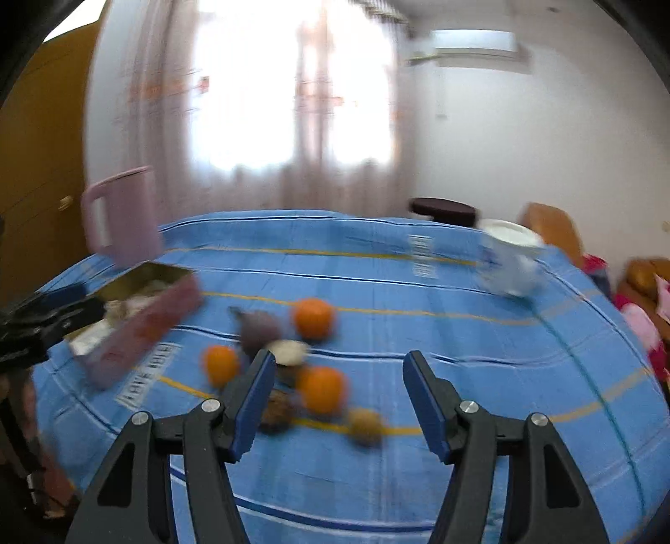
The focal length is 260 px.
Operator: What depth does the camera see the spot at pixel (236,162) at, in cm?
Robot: I'd say 117.2 centimetres.
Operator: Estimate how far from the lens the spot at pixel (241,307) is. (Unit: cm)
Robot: I'd estimate 31.2 centimetres.
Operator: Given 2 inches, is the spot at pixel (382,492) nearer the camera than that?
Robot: no
